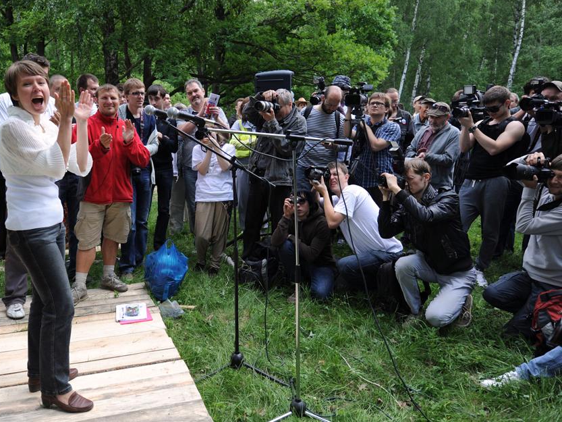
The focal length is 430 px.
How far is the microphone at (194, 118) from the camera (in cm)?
218.2
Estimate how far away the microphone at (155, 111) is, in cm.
225.6
